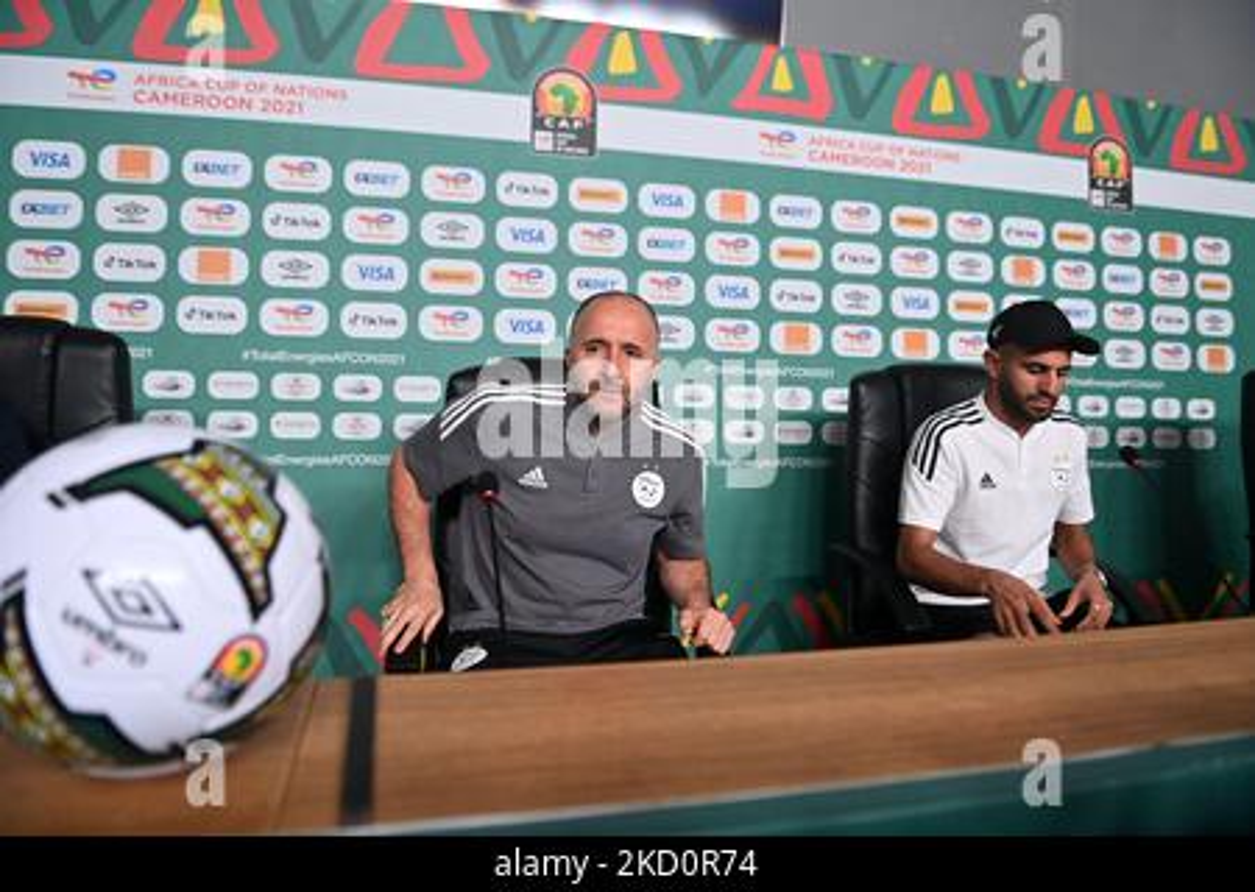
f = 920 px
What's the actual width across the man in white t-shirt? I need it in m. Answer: Around 0.41 m across.
